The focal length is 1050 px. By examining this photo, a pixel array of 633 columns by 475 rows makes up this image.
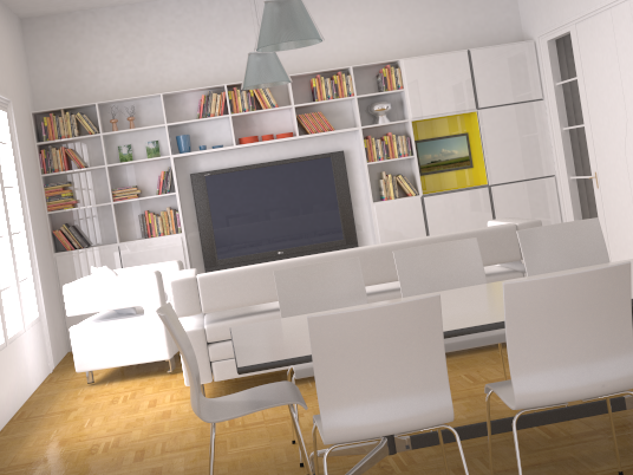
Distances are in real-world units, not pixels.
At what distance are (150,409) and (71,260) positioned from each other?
393 centimetres

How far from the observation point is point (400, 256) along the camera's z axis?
5.71m

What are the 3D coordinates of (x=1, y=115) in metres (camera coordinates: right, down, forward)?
(-2.80, -1.09, 9.31)

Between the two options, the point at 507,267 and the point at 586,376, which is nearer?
the point at 586,376

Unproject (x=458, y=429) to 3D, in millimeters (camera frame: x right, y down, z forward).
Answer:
(637, 858, 4729)

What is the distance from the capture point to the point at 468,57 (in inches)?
437

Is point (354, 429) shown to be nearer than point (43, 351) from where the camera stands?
Yes

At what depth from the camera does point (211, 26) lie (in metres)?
11.2

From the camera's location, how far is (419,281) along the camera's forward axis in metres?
5.69

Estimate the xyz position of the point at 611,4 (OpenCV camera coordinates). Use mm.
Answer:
(2565, -2030, 9011)

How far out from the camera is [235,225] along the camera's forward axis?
11130 mm

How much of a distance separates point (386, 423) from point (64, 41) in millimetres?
8326

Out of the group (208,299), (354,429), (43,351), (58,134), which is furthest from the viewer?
(58,134)

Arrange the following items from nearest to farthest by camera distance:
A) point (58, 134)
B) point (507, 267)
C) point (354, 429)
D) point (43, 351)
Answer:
1. point (354, 429)
2. point (507, 267)
3. point (43, 351)
4. point (58, 134)

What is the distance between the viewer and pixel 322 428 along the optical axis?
3719 mm

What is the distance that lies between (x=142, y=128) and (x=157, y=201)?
32.4 inches

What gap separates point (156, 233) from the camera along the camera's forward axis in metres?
10.9

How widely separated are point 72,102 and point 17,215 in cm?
211

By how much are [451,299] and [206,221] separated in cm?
641

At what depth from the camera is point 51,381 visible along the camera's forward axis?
29.8 feet

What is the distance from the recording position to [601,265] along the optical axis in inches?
211

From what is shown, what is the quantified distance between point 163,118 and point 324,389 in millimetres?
7760
